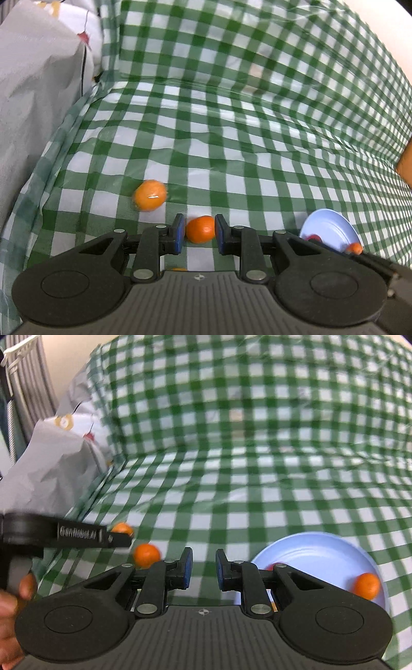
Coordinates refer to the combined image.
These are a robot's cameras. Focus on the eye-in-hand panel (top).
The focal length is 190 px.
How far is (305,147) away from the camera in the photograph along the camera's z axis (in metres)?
0.42

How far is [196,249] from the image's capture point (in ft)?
0.73

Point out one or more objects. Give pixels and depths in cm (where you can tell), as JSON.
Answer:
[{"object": "pale blue plate", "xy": [326, 227], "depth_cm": 28.8}, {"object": "orange cushion", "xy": [405, 164]}, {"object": "crumpled grey-white bag", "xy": [39, 90]}, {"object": "mandarin", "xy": [200, 229], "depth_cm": 20.7}]

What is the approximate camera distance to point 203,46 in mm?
362

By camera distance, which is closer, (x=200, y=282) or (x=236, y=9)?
(x=200, y=282)

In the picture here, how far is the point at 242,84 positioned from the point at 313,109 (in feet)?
0.80

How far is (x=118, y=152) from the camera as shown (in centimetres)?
26.4

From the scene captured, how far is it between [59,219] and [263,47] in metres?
0.51

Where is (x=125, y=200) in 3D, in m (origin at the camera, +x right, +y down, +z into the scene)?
(-0.095, 0.035, 0.228)

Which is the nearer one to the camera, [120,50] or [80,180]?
[80,180]

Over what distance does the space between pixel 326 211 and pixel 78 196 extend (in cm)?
39.3

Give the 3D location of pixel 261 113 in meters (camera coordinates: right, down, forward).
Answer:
(0.149, -0.143, 0.442)

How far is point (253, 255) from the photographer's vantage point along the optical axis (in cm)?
7.3

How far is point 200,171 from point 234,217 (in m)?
0.09

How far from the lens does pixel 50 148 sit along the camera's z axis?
20.3cm

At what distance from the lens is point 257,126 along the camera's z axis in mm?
410

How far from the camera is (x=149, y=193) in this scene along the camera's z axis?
217 mm

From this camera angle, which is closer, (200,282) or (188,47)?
(200,282)
